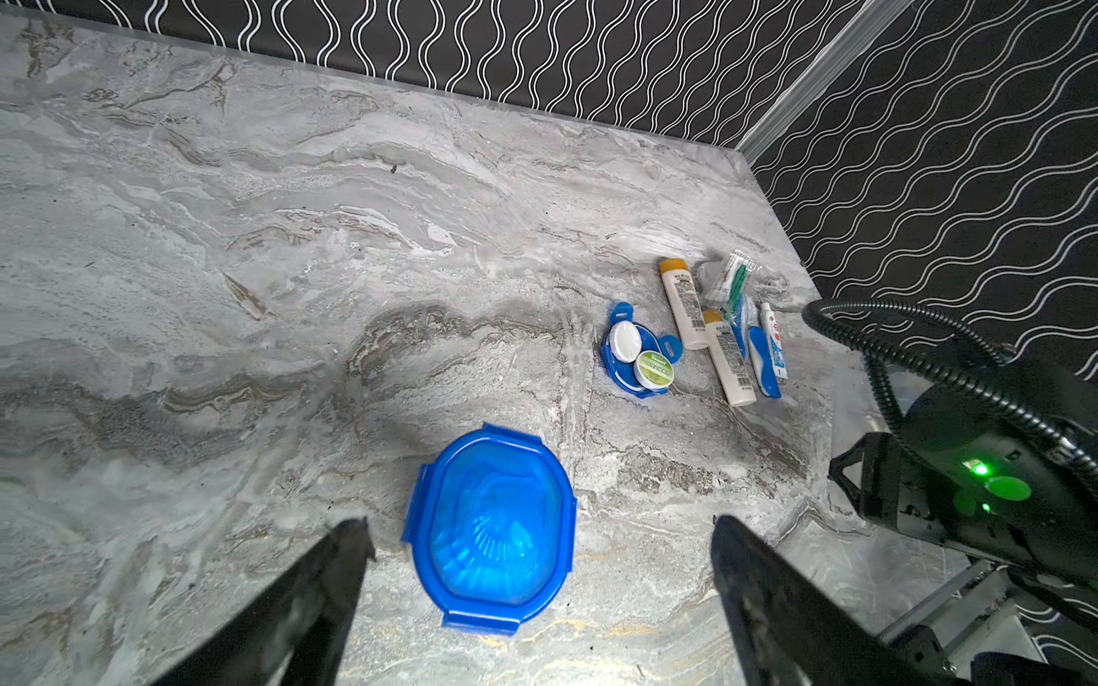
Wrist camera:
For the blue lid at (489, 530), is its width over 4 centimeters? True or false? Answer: true
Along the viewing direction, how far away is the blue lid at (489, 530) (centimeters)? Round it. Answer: 19 centimeters
